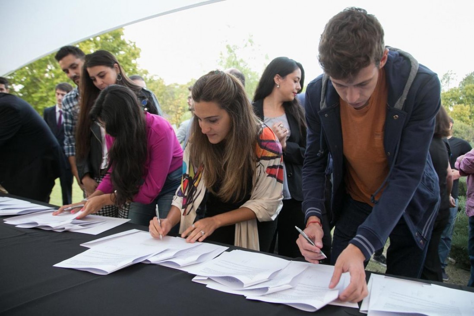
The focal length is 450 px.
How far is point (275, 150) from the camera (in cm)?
166.6
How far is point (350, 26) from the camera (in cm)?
118.0
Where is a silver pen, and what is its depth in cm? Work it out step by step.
Position in the image: (309, 239)
Edges: (295, 226), (327, 257)
Span in the image = sqrt((327 - 295)^2 + (257 - 226)^2) = 45 px
Physical span ≈ 13.0 cm
Distance from the camera = focal length * physical span / span in the image = 450 * 13.0 / 45 = 130.0 cm
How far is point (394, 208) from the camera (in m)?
1.248
